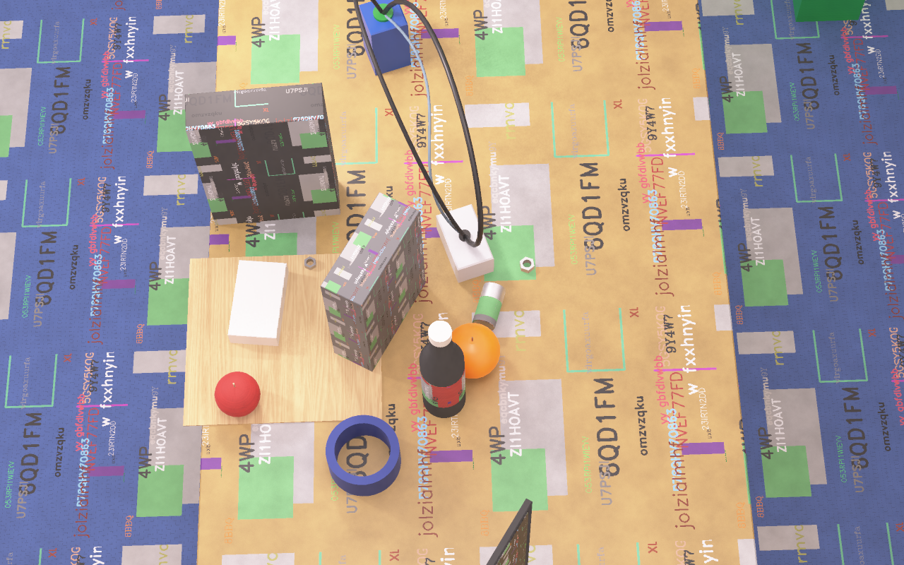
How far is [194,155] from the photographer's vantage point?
7.597ft

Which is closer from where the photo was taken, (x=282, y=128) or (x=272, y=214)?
(x=282, y=128)

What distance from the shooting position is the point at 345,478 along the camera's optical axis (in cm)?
228.0

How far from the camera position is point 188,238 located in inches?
136.76

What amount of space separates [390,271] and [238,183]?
29.1 centimetres

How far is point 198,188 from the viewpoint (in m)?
3.523

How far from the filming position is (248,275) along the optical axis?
2432 mm

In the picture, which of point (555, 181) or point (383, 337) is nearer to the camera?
point (383, 337)

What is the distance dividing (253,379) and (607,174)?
24.01 inches

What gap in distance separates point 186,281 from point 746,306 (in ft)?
3.683

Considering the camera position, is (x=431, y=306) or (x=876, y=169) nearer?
(x=431, y=306)

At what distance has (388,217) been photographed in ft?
7.377

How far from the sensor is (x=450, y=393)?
2.285 m

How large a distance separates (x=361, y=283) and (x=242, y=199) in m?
0.318

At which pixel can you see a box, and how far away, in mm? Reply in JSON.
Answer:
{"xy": [374, 281], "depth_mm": 2209}

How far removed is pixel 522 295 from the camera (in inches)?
96.21

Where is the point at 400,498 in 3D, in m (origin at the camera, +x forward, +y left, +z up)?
(2.317, 0.070, -0.293)

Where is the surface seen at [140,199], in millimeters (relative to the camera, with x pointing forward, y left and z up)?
(3515, 643, 171)
